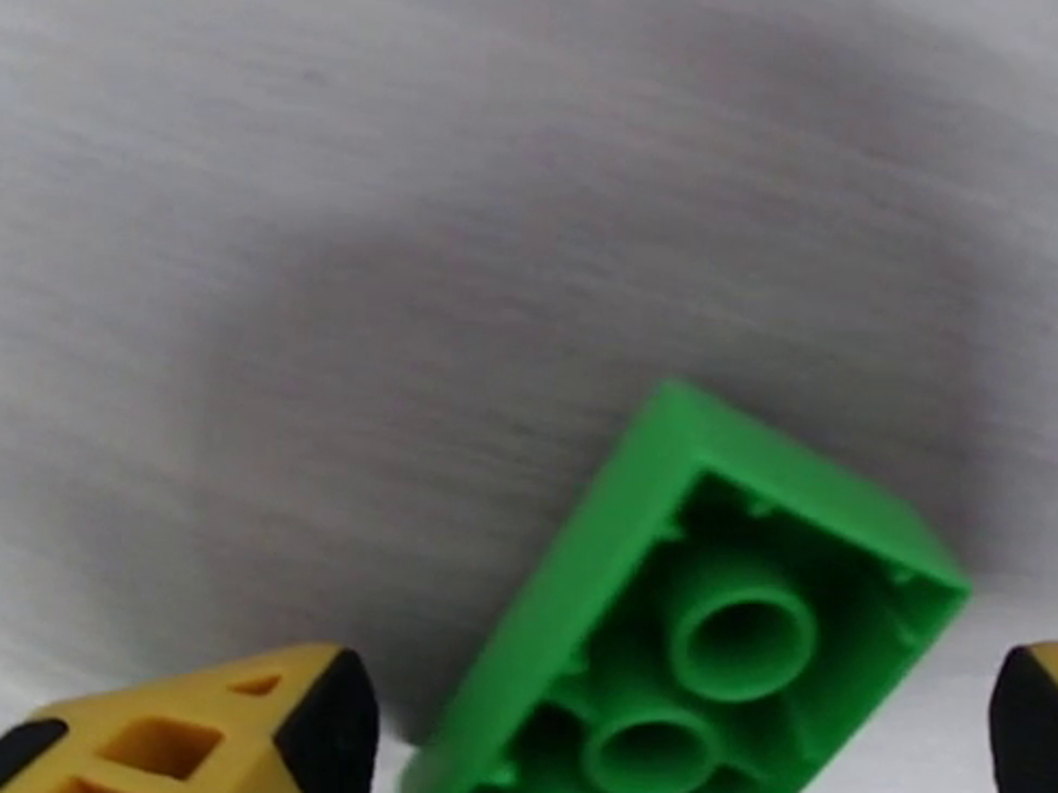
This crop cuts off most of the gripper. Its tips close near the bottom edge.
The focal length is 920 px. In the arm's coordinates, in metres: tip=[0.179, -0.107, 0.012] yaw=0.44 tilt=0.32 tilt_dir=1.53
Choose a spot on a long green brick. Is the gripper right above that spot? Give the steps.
Long green brick: pixel (683, 672)
Where the gripper would land: (674, 718)
Offset right in the image ≈ -0.001 m
Offset up in the image ≈ 0.015 m
Image right, in the arm's axes = (cos(yaw), sin(yaw)) = (cos(0.44), sin(0.44)) = (0.905, 0.426)
Image up, in the arm's axes = (-sin(yaw), cos(yaw)) = (-0.426, 0.905)
Move = offset right * image right + offset up * image up = -0.001 * (0.905, 0.426) + 0.015 * (-0.426, 0.905) = (-0.007, 0.013) m
New position = tip + move = (0.179, -0.107) + (-0.007, 0.013) = (0.172, -0.094) m
Length of the move = sqrt((-0.007)^2 + 0.013^2) = 0.015 m
Lined up (within 0.02 m)? 0.015 < 0.02, so yes
